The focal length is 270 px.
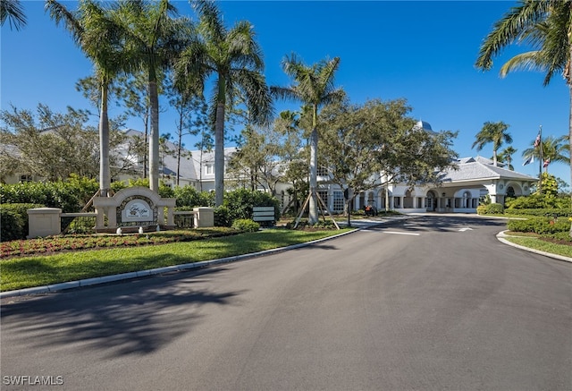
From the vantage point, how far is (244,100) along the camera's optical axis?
21719 mm

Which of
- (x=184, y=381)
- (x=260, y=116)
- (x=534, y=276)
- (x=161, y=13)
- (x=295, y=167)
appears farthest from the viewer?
(x=295, y=167)

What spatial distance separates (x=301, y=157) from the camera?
24578 millimetres

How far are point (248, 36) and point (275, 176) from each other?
14394 mm

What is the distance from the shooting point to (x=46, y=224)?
10.4 meters

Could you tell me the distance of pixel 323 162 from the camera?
75.2ft

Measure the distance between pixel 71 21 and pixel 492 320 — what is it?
727 inches

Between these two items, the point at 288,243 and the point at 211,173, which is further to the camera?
the point at 211,173

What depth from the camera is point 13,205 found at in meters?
10.1

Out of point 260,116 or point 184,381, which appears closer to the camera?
point 184,381

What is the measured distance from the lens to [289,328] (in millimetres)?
4000

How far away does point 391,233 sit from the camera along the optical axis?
15609 mm

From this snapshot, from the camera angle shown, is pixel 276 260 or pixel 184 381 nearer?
pixel 184 381

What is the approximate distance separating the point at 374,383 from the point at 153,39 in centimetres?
1571

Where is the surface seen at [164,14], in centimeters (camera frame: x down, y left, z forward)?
(-845, 567, 1288)

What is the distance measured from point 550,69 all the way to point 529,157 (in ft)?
85.3

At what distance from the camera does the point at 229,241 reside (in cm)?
1107

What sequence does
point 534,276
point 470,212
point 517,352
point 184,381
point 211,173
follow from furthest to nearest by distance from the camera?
point 470,212, point 211,173, point 534,276, point 517,352, point 184,381

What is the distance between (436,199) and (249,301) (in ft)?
156

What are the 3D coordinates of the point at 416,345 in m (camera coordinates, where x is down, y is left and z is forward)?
(1.93, -1.68, 3.53)

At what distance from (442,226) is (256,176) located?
16.4 m

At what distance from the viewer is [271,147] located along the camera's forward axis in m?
24.8

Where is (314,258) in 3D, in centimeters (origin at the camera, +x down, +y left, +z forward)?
(203, -91, 891)
